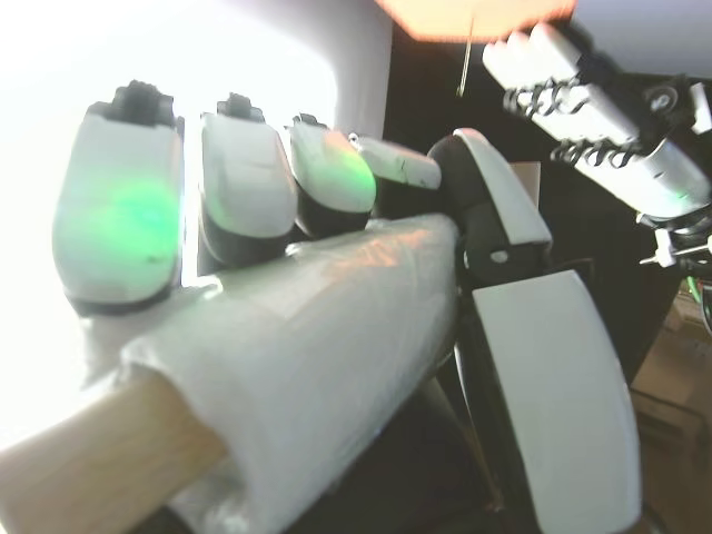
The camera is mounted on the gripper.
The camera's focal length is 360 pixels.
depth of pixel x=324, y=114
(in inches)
17.3
